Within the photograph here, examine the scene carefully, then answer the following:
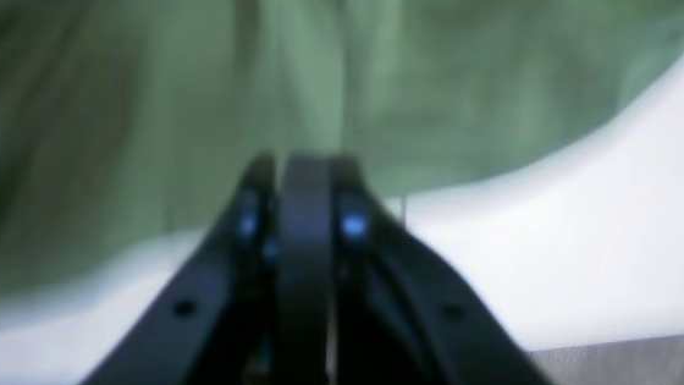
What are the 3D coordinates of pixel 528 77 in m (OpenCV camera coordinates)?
(0.050, -0.030, 0.187)

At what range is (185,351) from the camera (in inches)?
2.85

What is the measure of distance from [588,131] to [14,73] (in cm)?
16.1

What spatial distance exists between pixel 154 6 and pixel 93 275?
79 millimetres

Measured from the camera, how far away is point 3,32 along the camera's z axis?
180 mm

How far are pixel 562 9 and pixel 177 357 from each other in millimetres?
148

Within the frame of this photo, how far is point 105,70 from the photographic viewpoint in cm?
18.5

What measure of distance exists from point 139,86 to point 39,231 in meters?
0.052

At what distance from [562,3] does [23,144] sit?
150 millimetres

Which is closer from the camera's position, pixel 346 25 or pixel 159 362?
pixel 159 362

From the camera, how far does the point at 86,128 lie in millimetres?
187

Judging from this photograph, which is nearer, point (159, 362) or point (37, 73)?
point (159, 362)

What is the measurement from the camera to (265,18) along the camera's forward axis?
18.6 cm

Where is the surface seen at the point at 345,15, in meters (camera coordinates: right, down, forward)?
(0.000, -0.048, 0.188)

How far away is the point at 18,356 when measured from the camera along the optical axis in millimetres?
196

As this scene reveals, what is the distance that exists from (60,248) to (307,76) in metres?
0.087

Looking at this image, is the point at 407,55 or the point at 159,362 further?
the point at 407,55

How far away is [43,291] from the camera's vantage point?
19.4 cm

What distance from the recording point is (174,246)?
196 millimetres

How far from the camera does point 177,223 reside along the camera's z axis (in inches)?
7.60

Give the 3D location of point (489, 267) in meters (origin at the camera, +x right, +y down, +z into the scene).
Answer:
(0.046, 0.024, 0.214)
